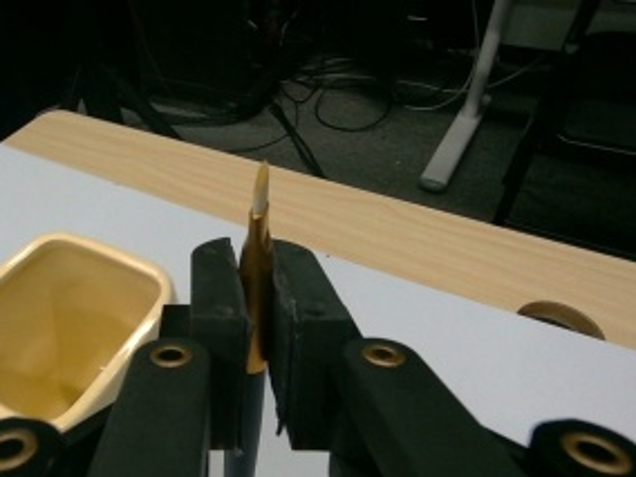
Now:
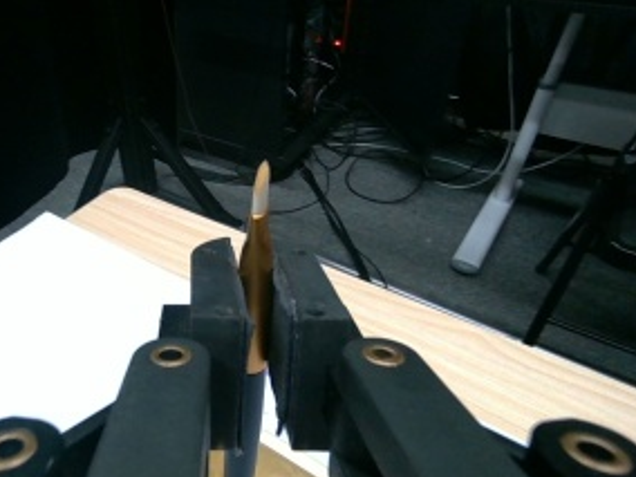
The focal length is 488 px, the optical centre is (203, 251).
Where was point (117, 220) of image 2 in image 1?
[58, 142]
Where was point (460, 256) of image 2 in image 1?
[427, 175]
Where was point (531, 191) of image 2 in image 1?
[502, 107]
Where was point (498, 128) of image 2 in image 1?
[465, 47]
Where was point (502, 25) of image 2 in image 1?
out of view
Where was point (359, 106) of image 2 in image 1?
[326, 37]
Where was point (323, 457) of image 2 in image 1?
hidden
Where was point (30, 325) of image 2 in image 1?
out of view
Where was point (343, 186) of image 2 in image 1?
[313, 119]
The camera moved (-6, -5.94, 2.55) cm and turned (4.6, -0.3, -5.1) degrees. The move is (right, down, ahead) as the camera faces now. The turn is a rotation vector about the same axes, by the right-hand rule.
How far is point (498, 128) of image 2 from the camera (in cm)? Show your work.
In image 1: (465, 47)
Lens distortion: small
Corrected for the turn = (465, 47) rotated by (-4.6, 0.3, 5.1) degrees = (476, 114)
Disparity in x = 476 - 498 = -22 px
Pixels from centre = 476 - 203 = 273 px
Depth = (focal length × move right - pixels from centre × move ahead) / disparity = (488 × (-6) - 273 × 2.55) / (-22) = (-2928 - 696.15) / (-22) = -3624.15 / (-22) = 164.7 cm
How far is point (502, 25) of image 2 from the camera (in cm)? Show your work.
In image 1: out of view, so can't triangulate
Depth ≈ 137.3 cm
